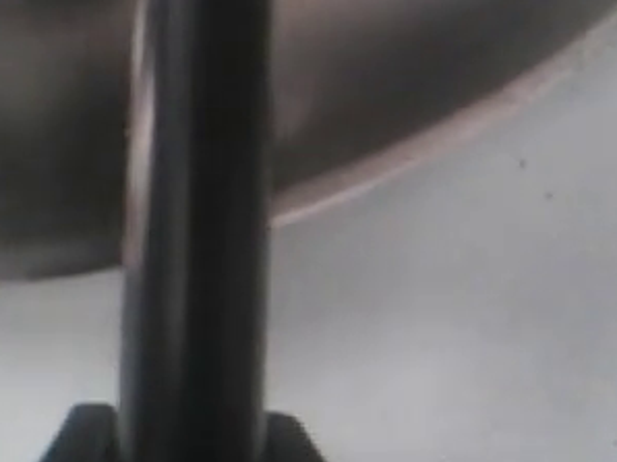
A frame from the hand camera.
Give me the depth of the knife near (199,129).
0.100 m
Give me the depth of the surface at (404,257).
0.136 m
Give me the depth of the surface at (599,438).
0.148 m
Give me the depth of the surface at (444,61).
0.124 m
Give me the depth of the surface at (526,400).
0.144 m
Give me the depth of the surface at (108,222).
0.119 m
